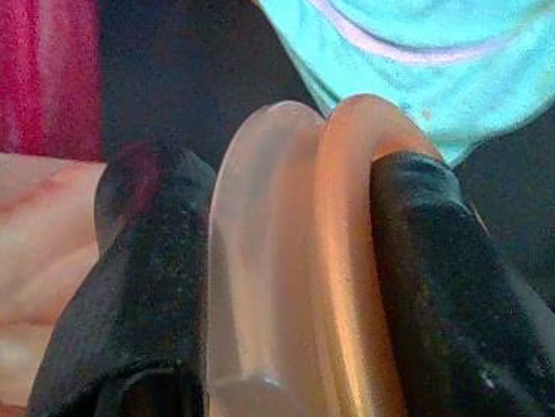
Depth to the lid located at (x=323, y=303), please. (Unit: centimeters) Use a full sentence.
Relative to the camera, the lid located at (x=323, y=303) sits at a depth of 6.7 cm.

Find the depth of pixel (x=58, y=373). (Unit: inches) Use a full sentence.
Seen from the camera, pixel (x=58, y=373) lies at a depth of 2.4 in.

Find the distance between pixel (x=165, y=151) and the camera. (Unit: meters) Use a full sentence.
The camera sees pixel (x=165, y=151) at a depth of 0.090 m.

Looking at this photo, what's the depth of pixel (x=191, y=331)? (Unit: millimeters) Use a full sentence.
The depth of pixel (x=191, y=331) is 60 mm.

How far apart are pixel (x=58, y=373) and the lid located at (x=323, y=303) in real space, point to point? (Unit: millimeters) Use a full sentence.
The straight-line distance between pixel (x=58, y=373) and the lid located at (x=323, y=303) is 29 mm.

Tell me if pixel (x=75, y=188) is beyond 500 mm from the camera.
no

